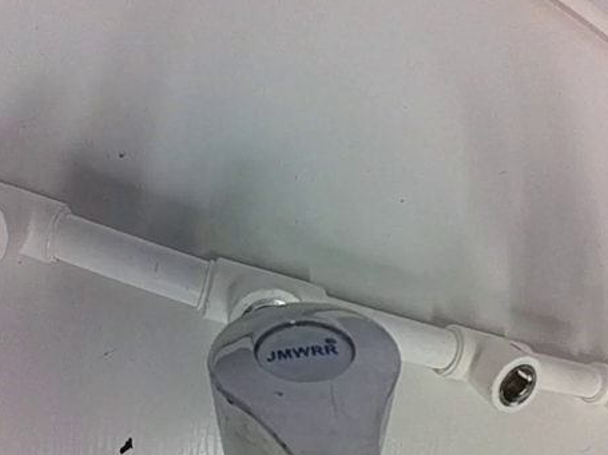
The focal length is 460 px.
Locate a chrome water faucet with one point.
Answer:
(305, 355)

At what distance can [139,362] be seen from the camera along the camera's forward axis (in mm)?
234

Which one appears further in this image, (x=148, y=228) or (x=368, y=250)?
(x=368, y=250)

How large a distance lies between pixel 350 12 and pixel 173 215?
0.692 feet

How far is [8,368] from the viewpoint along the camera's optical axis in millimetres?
212

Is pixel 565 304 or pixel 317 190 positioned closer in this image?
pixel 317 190

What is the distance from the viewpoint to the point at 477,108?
0.343 metres

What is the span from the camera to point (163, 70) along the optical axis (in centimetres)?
27.9

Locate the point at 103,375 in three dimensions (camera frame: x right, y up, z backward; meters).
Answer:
(-0.111, -0.082, -0.227)

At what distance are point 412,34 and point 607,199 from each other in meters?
0.241

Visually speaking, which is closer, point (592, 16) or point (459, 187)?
point (459, 187)

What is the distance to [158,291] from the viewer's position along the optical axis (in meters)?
0.229

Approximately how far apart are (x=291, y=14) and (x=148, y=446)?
1.007ft

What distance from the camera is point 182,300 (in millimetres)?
232

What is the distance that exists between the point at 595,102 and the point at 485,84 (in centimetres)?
15.9

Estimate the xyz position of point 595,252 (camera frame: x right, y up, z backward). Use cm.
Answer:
(25.8, -2.1, -34.7)

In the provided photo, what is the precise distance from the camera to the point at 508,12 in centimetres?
39.0

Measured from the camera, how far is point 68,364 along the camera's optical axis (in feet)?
0.730
